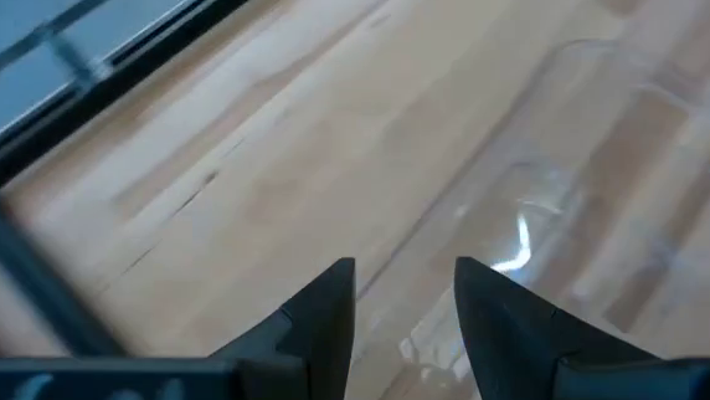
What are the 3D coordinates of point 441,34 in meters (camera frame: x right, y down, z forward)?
(0.077, -0.147, 0.356)

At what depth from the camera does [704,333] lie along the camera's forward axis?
0.252m

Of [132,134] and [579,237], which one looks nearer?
[579,237]

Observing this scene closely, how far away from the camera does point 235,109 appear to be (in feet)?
1.095

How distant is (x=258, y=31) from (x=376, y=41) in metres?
0.106

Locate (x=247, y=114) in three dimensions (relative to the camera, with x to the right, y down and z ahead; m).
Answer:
(-0.087, -0.069, 0.332)

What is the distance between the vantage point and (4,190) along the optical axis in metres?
0.314

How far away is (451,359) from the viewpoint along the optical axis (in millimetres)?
254

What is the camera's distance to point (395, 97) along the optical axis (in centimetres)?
33.2

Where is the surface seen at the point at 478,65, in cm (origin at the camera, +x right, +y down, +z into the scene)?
(10.6, -11.6, 34.2)

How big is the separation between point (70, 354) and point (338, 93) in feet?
0.852

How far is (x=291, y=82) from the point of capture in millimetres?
342

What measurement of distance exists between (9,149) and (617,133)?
0.467 meters

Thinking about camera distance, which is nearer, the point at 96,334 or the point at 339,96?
the point at 96,334

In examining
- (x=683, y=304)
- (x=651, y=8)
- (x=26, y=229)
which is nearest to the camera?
(x=683, y=304)

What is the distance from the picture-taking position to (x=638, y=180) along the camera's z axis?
0.295m

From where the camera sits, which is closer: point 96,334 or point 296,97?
point 96,334

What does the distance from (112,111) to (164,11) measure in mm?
100

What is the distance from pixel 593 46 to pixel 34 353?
485 millimetres

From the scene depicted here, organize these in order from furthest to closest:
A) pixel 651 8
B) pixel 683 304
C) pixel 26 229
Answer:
pixel 651 8
pixel 26 229
pixel 683 304

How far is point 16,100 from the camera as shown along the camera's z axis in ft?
1.054

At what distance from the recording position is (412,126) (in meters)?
0.322

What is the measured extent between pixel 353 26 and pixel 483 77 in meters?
0.124
